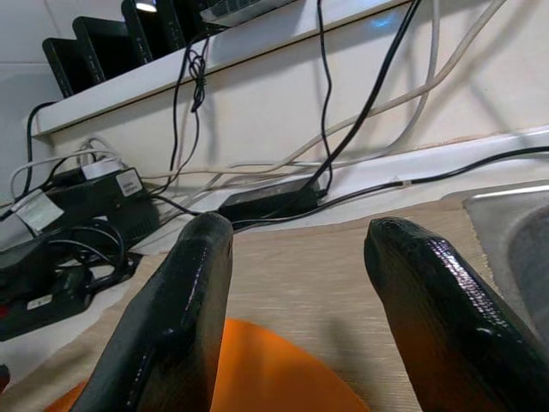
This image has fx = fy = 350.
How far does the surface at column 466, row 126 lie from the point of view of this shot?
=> ~16.0 inches
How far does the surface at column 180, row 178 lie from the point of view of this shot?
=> ~22.1 inches
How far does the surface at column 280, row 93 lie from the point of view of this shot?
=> ~18.1 inches
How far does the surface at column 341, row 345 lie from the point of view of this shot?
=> ~8.1 inches
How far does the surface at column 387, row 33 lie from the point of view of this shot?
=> ~15.4 inches
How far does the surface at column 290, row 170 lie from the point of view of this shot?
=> ~19.0 inches
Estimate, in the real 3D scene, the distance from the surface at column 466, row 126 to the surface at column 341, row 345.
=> ~12.8 inches
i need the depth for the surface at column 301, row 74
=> ~17.4 inches
